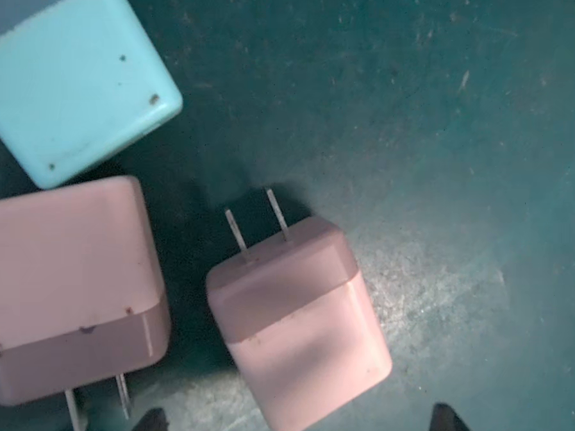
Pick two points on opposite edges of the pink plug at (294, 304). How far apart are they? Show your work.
True size ≈ 3.9 cm
Edge pixels: (224, 342), (360, 269)
Size in pixels = sqrt((360 - 224)^2 + (342 - 269)^2) = 154 px
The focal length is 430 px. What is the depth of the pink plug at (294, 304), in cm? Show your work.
Distance = focal length * true size / size in pixels = 430 * 3.9 / 154 = 10.9 cm
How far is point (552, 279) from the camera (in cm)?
16.3
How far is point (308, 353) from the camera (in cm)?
11.5
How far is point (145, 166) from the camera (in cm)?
12.7
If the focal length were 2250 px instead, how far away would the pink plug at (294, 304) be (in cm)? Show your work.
Distance = focal length * true size / size in pixels = 2250 * 3.9 / 154 = 57.0 cm
